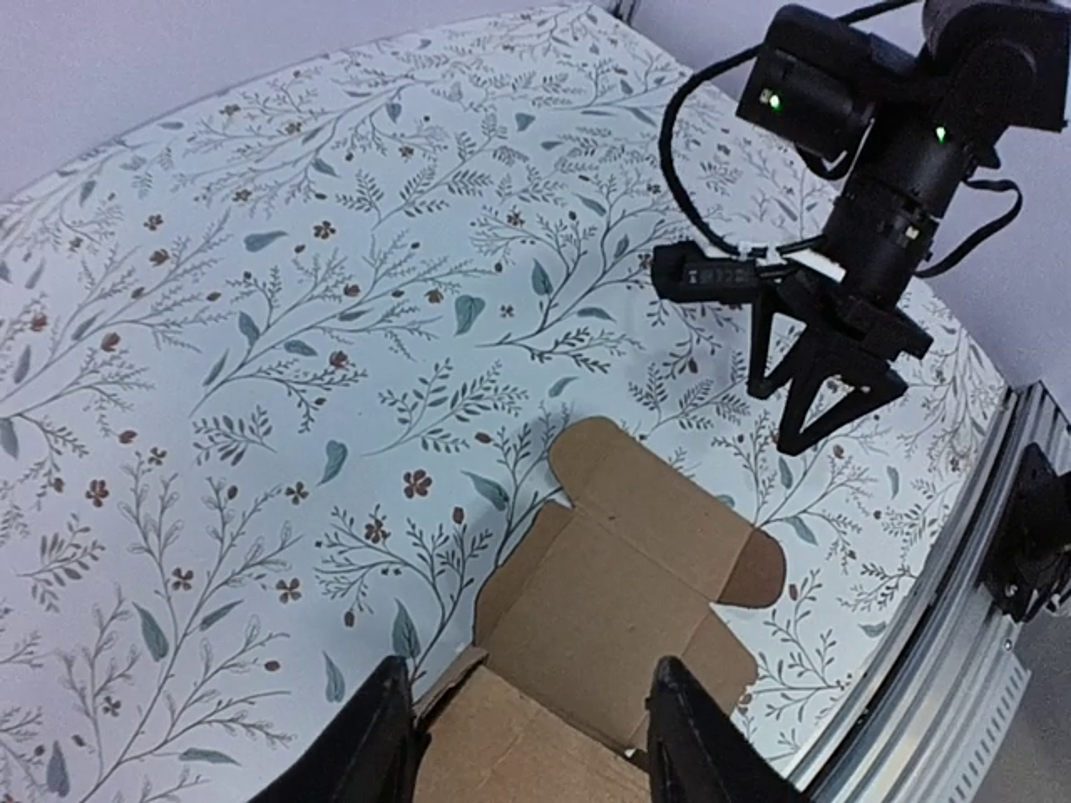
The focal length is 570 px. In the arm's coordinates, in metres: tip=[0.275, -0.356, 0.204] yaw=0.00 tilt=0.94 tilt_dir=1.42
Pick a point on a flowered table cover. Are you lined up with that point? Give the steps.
Flowered table cover: at (313, 310)
Where the gripper would land if lowered vertically: (473, 679)
Gap right in the picture ≈ -0.104 m
Gap up in the picture ≈ 0.216 m
Picture right, in the arm's axes = (cos(yaw), sin(yaw)) = (cos(0.00), sin(0.00)) = (1.000, 0.000)
Picture up, in the arm's axes = (-sin(yaw), cos(yaw)) = (0.000, 1.000)
Move = gap right × picture right + gap up × picture up = -0.104 × (1.000, 0.000) + 0.216 × (0.000, 1.000) = (-0.104, 0.216) m
New position = tip + move = (0.275, -0.356) + (-0.104, 0.216) = (0.171, -0.140) m
Length of the move = √((-0.104)² + 0.216²) = 0.240 m
Lined up (within 0.02 m)? 0.240 ≥ 0.02, so no
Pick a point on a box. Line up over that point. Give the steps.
Box: at (608, 586)
Where the gripper would land if lowered vertically: (473, 679)
Gap right in the picture ≈ 0.085 m
Gap up in the picture ≈ 0.052 m
Picture right, in the arm's axes = (cos(yaw), sin(yaw)) = (cos(0.00), sin(0.00)) = (1.000, 0.000)
Picture up, in the arm's axes = (-sin(yaw), cos(yaw)) = (0.000, 1.000)
Move = gap right × picture right + gap up × picture up = 0.085 × (1.000, 0.000) + 0.052 × (0.000, 1.000) = (0.085, 0.052) m
New position = tip + move = (0.275, -0.356) + (0.085, 0.052) = (0.360, -0.304) m
Length of the move = √(0.085² + 0.052²) = 0.100 m
Lined up before the move (within 0.02 m)? 0.100 ≥ 0.02, so no
